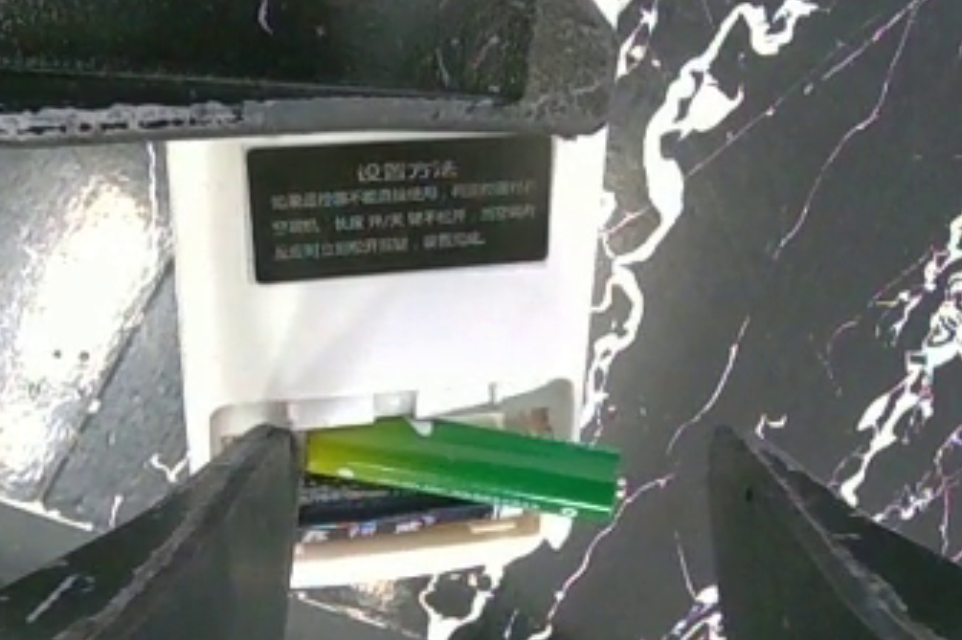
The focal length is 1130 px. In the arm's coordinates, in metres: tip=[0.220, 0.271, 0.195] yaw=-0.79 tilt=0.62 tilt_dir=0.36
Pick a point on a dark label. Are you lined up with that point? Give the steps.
Dark label: at (414, 202)
Where the gripper would land if lowered straight down: (497, 446)
Gap right in the image ≈ -0.011 m
Gap up in the image ≈ 0.035 m
Image right, in the arm's axes = (cos(yaw), sin(yaw)) = (cos(-0.79), sin(-0.79)) = (0.704, -0.710)
Image up, in the arm's axes = (-sin(yaw), cos(yaw)) = (0.710, 0.704)
Move = gap right × image right + gap up × image up = -0.011 × (0.704, -0.710) + 0.035 × (0.710, 0.704) = (0.017, 0.032) m
New position = tip + move = (0.220, 0.271) + (0.017, 0.032) = (0.237, 0.303) m
Distance to move = √(0.017² + 0.032²) = 0.036 m
Lined up (within 0.02 m)? 0.036 ≥ 0.02, so no
